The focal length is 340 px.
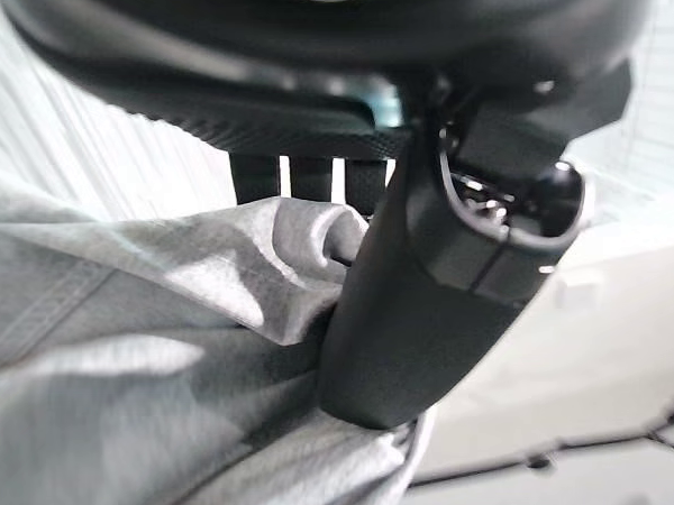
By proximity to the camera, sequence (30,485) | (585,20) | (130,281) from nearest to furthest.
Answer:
(585,20), (30,485), (130,281)

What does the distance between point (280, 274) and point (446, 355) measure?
0.044m

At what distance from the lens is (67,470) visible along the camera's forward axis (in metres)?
0.068

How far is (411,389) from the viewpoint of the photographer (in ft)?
0.218

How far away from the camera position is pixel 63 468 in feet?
0.223

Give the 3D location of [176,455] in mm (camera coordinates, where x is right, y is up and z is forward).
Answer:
(-35, -44, 74)

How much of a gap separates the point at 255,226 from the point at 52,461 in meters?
0.065

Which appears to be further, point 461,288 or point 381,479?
point 381,479

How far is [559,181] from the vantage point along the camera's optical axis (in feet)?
0.167

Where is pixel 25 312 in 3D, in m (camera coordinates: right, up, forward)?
(-0.076, -0.015, 0.085)

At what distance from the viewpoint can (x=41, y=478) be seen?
66 mm

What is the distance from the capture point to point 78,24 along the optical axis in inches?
1.63

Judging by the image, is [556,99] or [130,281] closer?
[556,99]

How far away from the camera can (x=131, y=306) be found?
8.8 cm

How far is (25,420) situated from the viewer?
0.231ft

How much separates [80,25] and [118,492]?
8.0 cm

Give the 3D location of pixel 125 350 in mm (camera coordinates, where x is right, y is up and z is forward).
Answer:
(-50, -23, 81)

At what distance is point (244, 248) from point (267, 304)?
0.016 m

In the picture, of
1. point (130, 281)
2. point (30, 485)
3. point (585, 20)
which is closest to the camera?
point (585, 20)

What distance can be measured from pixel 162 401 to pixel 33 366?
2.9 cm

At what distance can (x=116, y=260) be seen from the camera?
0.085 meters

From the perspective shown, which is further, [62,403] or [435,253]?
[62,403]

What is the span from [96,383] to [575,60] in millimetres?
104
